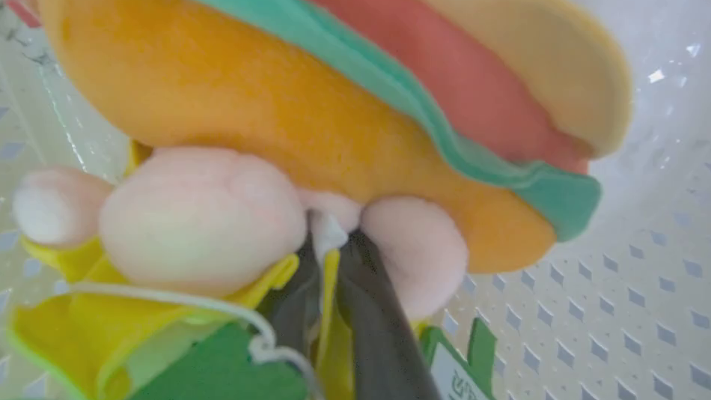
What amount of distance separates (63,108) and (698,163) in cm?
25.1

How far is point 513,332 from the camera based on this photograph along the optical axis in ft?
0.468

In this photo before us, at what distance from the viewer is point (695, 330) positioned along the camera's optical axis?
12.8 centimetres

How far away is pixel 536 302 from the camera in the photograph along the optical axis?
15.2 cm

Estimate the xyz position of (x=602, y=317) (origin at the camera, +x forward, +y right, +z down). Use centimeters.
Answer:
(14.3, 9.5, 4.6)

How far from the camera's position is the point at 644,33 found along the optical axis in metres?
0.134

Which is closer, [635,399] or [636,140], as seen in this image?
[635,399]

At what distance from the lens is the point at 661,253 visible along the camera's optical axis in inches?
5.80

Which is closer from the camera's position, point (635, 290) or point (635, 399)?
point (635, 399)

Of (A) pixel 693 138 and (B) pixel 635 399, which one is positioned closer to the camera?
(B) pixel 635 399

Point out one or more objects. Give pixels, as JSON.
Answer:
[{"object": "plush toy", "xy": [221, 91]}]

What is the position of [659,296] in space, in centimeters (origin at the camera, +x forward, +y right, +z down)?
(14.0, 11.5, 3.7)

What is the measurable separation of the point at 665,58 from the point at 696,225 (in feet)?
0.212

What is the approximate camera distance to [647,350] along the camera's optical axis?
13.1 centimetres

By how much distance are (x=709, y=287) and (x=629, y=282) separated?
24 mm

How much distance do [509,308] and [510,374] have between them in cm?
2.6

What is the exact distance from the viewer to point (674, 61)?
0.138 m

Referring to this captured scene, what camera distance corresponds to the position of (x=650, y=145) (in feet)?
0.501
